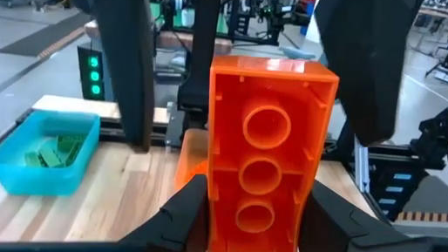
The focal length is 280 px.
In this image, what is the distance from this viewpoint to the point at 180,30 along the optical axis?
1.683 metres

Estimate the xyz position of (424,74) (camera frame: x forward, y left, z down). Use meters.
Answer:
(4.698, -3.350, -0.856)

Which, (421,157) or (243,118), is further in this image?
(421,157)

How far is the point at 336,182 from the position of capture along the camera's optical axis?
2.014 feet

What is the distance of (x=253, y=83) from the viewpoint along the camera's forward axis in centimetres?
8.0

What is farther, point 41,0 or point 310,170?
point 41,0

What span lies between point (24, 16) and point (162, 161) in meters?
5.554

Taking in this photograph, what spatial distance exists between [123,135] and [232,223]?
22.72 inches

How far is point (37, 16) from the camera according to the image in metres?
4.874

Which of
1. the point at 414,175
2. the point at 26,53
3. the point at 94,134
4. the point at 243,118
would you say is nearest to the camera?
the point at 243,118

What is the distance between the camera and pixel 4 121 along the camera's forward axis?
215.2 centimetres

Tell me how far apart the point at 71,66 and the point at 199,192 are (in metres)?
3.729

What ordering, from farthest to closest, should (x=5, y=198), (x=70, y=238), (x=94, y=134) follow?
(x=94, y=134) → (x=5, y=198) → (x=70, y=238)

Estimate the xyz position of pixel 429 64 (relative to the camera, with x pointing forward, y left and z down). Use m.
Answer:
(4.820, -3.523, -1.041)

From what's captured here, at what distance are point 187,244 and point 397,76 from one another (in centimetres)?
7.0

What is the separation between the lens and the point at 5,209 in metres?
0.430

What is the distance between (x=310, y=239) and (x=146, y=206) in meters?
0.443

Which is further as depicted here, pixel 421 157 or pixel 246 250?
pixel 421 157

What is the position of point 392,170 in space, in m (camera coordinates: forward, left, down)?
(0.699, -0.424, 0.112)

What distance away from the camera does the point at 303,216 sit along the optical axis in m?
0.086

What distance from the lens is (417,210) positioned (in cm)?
184.6

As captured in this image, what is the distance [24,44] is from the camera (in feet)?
12.018

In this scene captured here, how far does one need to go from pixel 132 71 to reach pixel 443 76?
576.2cm
